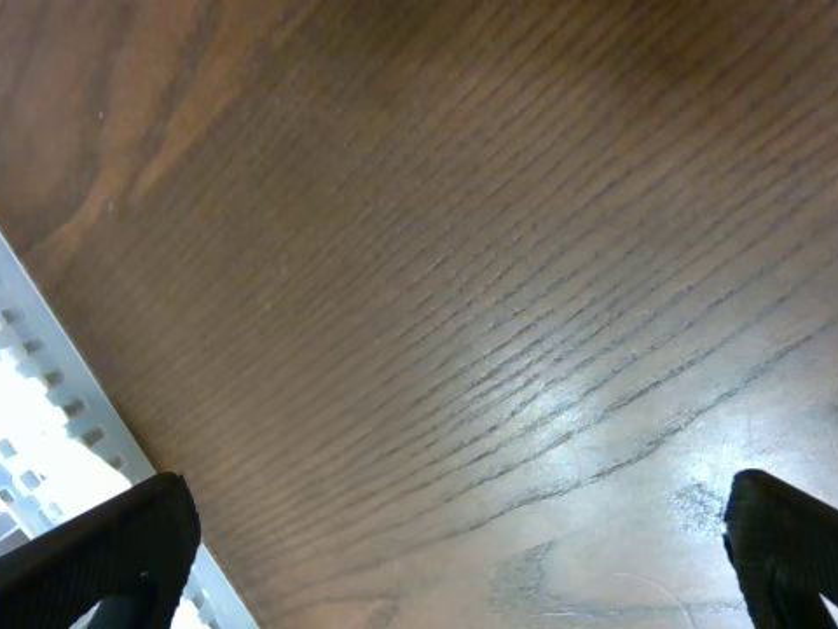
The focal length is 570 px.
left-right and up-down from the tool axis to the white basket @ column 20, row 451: Left: 154 mm; down: 57 mm
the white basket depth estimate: 200 mm
